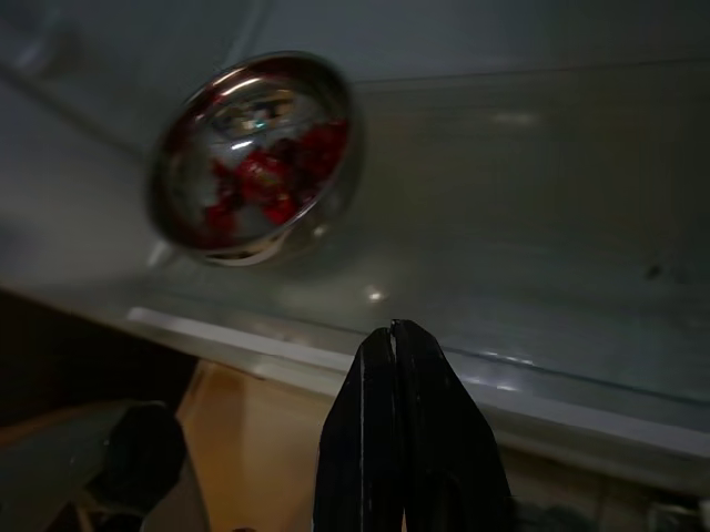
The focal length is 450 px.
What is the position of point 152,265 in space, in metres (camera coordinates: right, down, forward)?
(-0.179, 0.005, 0.398)

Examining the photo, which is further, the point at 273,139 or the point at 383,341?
the point at 273,139

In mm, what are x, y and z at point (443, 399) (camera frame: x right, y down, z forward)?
(15, 24, 78)

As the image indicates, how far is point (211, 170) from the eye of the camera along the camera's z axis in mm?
344

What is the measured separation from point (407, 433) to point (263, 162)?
290 mm

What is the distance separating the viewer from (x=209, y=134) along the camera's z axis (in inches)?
13.75

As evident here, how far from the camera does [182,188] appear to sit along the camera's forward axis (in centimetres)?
34.1

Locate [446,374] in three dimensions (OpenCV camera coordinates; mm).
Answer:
(17, 21, 84)

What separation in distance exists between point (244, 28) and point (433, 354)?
48.7 cm

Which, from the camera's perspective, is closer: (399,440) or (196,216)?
(399,440)

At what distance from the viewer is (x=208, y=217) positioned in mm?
328

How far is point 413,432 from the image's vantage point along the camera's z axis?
7.2 cm

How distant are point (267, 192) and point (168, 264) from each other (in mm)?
143

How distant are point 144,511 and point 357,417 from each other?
46.3cm

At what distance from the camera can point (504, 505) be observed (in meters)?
0.06

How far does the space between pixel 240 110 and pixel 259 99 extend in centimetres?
1.7

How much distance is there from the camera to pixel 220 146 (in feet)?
1.14

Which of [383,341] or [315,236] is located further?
[315,236]

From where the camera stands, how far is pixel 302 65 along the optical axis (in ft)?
1.09

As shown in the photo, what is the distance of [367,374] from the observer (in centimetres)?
8.4
